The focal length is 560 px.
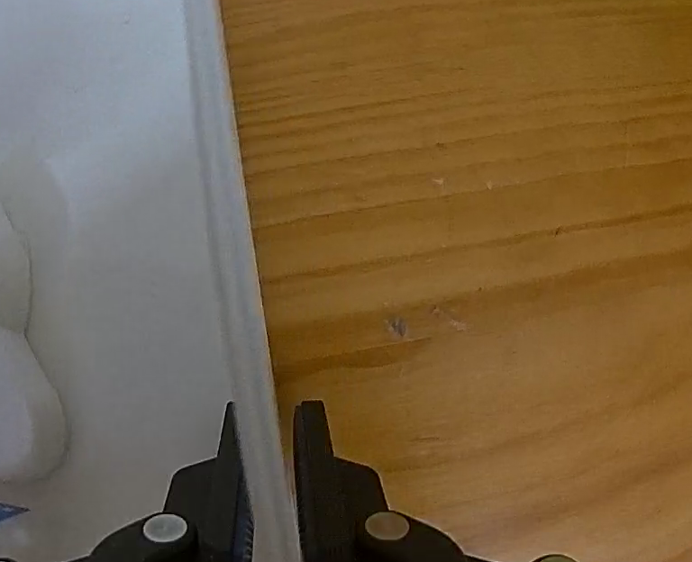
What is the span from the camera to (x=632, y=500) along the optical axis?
228mm

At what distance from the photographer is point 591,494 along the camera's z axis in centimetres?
22.8

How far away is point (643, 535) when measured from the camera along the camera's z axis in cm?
22.4

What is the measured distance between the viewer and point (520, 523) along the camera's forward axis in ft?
0.735

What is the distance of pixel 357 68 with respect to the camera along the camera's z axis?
27.5 centimetres

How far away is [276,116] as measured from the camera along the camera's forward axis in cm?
26.3

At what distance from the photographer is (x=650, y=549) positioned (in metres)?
0.221

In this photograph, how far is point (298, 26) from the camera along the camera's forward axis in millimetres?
278

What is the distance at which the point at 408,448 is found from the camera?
0.231m
